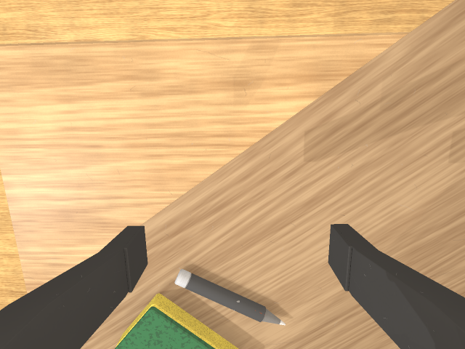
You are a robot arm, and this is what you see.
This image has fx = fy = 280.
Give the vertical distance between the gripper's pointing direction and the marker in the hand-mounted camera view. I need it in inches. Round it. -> down 4in
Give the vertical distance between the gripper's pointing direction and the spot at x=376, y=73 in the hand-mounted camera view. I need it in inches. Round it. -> up 4in
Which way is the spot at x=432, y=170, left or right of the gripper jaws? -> right
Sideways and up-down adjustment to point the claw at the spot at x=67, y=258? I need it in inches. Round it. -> left 6in / down 3in
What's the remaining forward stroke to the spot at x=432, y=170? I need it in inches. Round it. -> about 3in
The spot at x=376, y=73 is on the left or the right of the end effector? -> right
